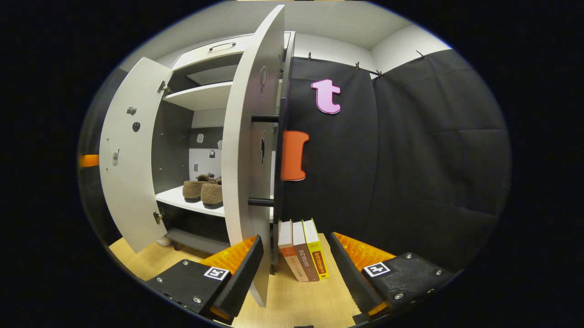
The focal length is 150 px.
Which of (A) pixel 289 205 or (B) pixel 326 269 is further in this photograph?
(A) pixel 289 205

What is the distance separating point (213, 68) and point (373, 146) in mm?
1060

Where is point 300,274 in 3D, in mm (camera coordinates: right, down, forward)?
(30, 442, 394)

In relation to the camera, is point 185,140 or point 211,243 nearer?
point 211,243

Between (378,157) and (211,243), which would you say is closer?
(211,243)

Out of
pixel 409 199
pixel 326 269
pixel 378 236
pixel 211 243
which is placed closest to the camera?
pixel 326 269

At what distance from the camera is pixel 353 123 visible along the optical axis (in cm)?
85.2

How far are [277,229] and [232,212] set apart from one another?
1.012 ft

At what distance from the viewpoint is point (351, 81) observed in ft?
2.727

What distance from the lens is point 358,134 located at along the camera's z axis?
33.78 inches

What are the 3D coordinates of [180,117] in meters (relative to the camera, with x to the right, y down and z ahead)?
(-0.561, -0.284, 0.527)

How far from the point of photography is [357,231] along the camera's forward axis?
906 millimetres

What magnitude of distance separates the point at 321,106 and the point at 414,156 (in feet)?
2.231

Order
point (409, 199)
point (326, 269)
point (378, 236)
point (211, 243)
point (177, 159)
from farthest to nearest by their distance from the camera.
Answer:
point (378, 236) > point (409, 199) > point (177, 159) > point (211, 243) > point (326, 269)

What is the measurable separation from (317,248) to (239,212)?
1.214 feet

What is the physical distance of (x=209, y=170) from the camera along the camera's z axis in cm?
67.4

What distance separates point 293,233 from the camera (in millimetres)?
446

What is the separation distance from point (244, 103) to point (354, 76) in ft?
3.734

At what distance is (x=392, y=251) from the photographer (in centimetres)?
66.4

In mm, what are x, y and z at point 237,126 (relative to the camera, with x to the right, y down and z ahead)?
(-46, -38, 111)

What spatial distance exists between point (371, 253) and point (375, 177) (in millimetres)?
939

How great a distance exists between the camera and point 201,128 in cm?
65.0

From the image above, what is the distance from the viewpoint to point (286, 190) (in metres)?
0.875
